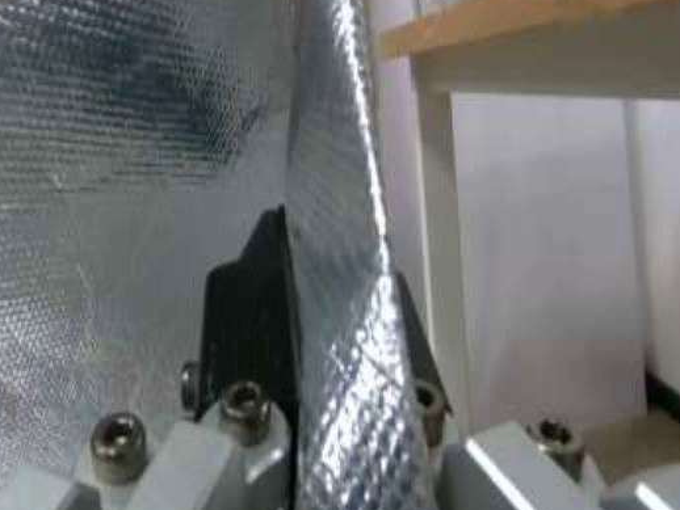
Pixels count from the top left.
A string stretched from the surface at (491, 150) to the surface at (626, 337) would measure 0.43 m.
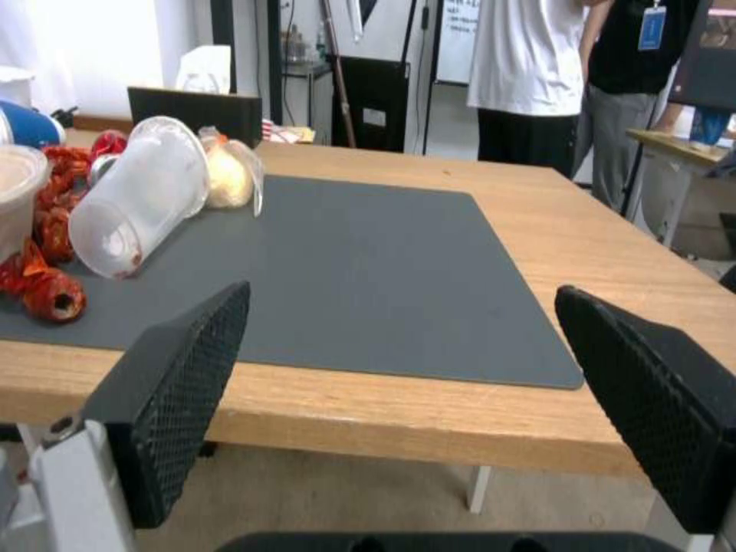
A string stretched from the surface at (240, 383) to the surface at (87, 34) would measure 0.79 m.
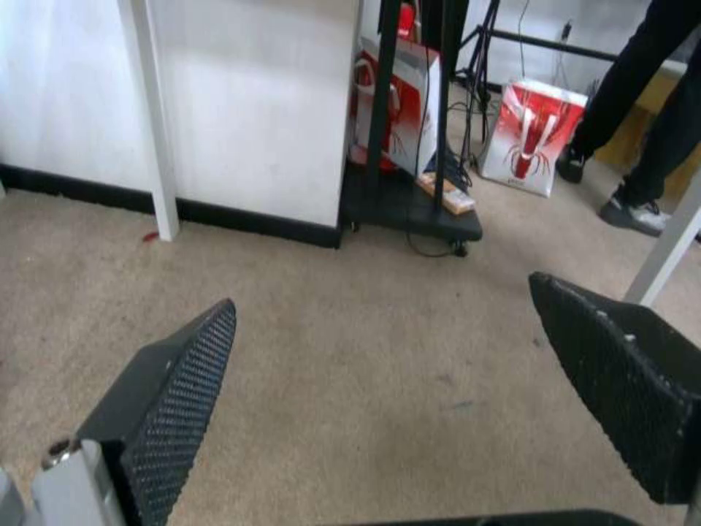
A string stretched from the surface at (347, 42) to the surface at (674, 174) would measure 1.74 m.
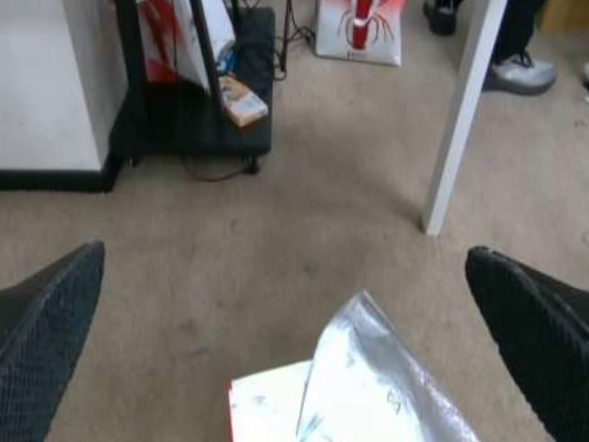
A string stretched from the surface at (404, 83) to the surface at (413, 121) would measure 0.17 m.
